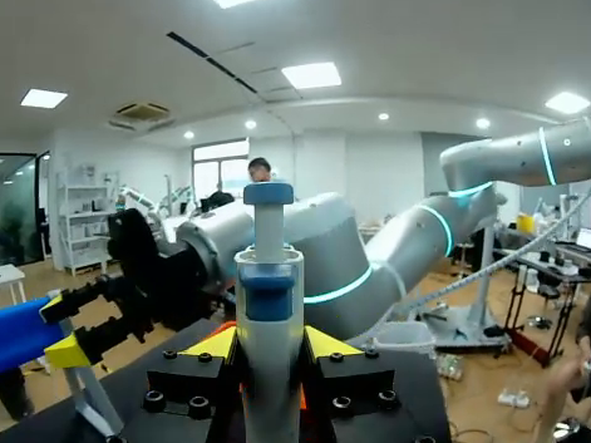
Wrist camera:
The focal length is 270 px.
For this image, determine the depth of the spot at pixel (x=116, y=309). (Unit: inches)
Somewhere near 88.1 in.
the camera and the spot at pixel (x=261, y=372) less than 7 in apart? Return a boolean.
true
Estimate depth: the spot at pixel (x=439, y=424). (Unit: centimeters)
32.3 cm or so.
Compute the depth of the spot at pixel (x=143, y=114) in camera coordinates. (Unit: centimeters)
That's 356.8 cm.
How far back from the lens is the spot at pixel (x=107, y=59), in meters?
That's 1.769 m.
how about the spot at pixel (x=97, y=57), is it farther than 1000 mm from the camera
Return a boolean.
true
